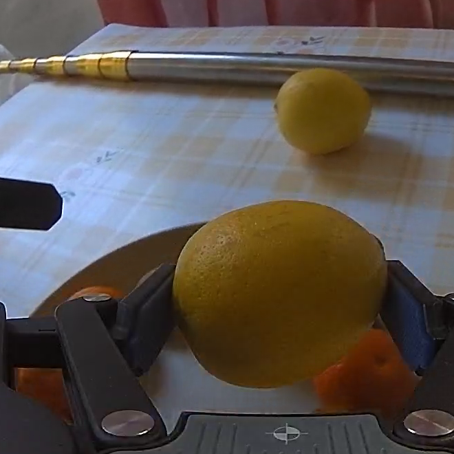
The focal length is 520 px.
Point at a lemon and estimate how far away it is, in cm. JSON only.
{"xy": [278, 287], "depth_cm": 10.8}
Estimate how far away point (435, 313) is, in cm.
9.8
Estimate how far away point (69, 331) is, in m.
0.080
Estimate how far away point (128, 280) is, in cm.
25.2
